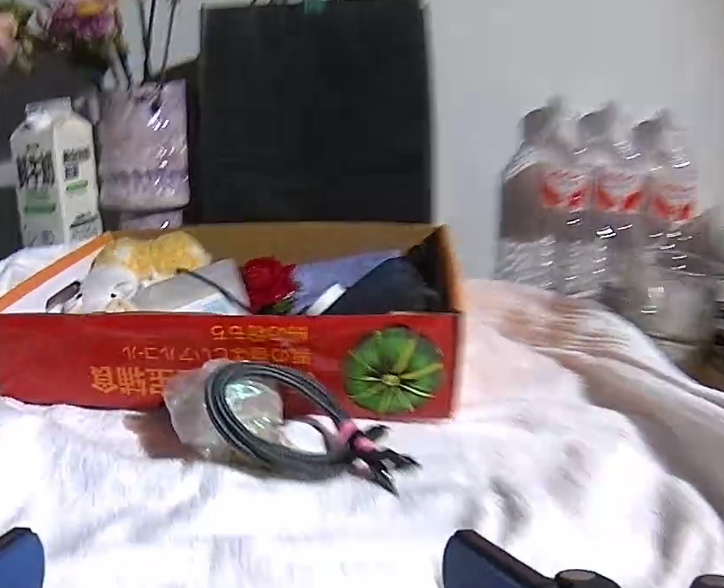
**Question:** Can you tell how far the rumpled white blanket at x=158, y=539 is from the camera? Answer in a sentence.
**Answer:** The depth is 259 millimetres.

**Question:** The red cardboard box at x=219, y=347 — depth? Answer in a sentence.
**Answer:** That's 378 millimetres.

**Question:** What's the depth of the black paper bag at x=314, y=107 in this frame? Tell me briefly.
**Answer:** 651 millimetres from the camera.

**Question:** Distance to the milk carton at x=56, y=185 exceeds distance to the red flower at x=268, y=281 by how much? Tell me briefly.
**Answer:** Something like 132 millimetres.

**Question:** How distant is the point at x=333, y=239 from the black paper bag at x=314, y=107? Tell me briefly.
**Answer:** Around 163 millimetres, point to point.

**Question:** I'd like the distance from the camera to the point at x=219, y=546. Tell me briefly.
**Answer:** 250 millimetres, roughly.

